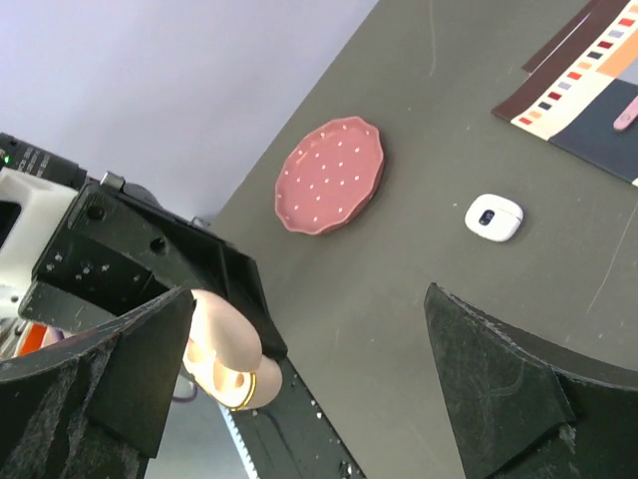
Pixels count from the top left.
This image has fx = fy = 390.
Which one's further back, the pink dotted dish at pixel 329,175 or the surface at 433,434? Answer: The pink dotted dish at pixel 329,175.
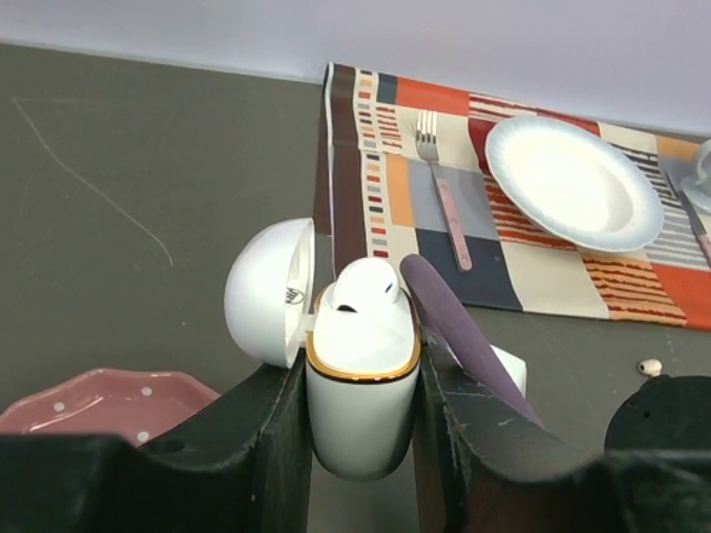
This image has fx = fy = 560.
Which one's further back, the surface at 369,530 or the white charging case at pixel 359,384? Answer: The surface at 369,530.
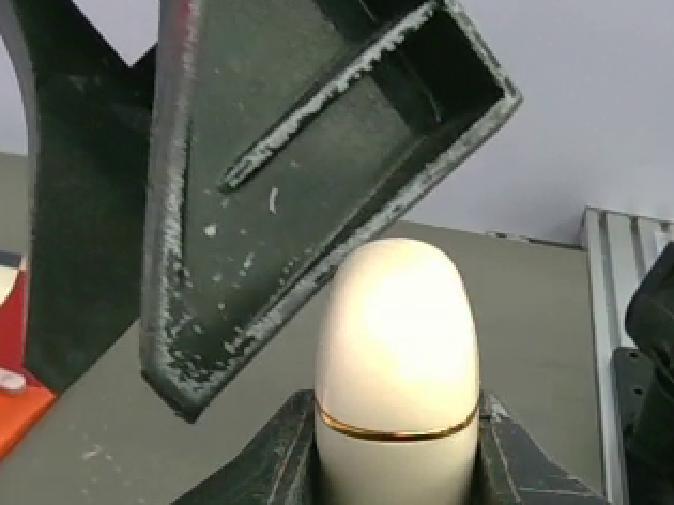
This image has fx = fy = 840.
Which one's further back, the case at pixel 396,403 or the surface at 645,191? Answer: The surface at 645,191.
